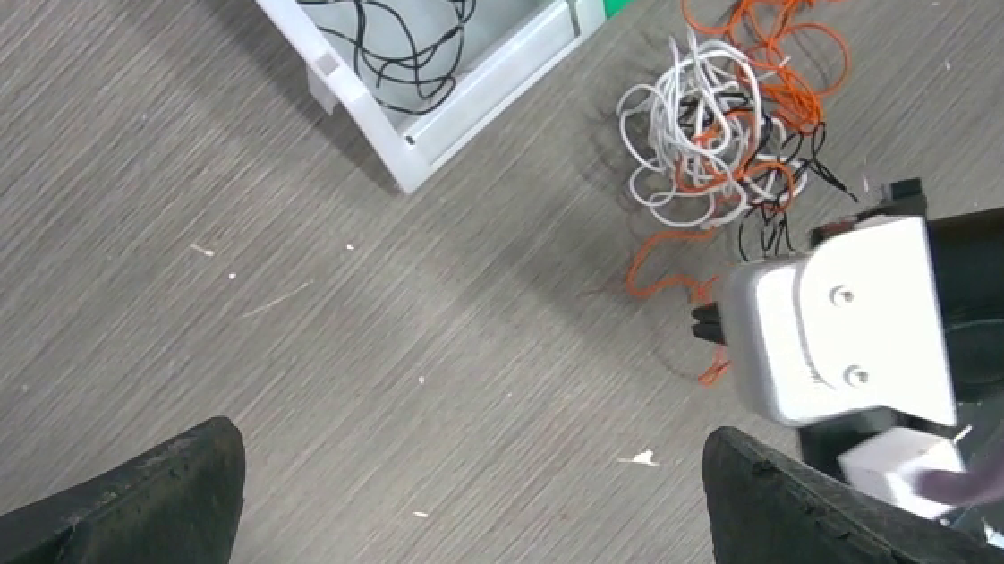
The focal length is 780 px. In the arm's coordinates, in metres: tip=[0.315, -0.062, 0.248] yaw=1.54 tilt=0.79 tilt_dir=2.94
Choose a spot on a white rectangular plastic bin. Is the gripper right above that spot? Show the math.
White rectangular plastic bin: at (537, 17)
Where the gripper would land: (395, 331)
Gap right in the image ~ 0.059 m
Gap up in the image ~ 0.138 m
Image right, in the arm's axes = (cos(yaw), sin(yaw)) = (cos(1.54), sin(1.54)) = (0.031, 1.000)
Image up, in the arm's axes = (-sin(yaw), cos(yaw)) = (-1.000, 0.031)
Move = gap right * image right + gap up * image up = 0.059 * (0.031, 1.000) + 0.138 * (-1.000, 0.031) = (-0.136, 0.063) m
Goal = tip + move = (0.315, -0.062) + (-0.136, 0.063) = (0.179, 0.001) m
Length of the move = sqrt((-0.136)**2 + 0.063**2) = 0.150 m
Lined up (within 0.02 m)? 0.150 >= 0.02, so no
